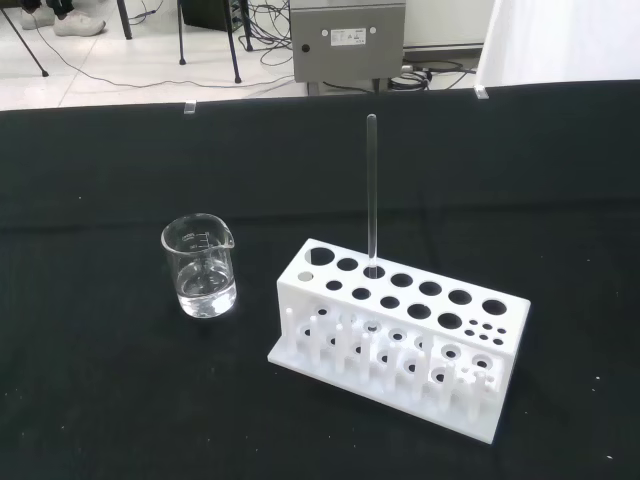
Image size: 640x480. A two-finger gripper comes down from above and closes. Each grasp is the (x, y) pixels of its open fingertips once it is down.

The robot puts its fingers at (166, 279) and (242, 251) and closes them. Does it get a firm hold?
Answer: Yes

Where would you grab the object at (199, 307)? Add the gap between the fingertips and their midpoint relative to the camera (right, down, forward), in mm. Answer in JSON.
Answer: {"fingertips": [[156, 263], [241, 245]], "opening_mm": 90, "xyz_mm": [-132, 14, 652]}

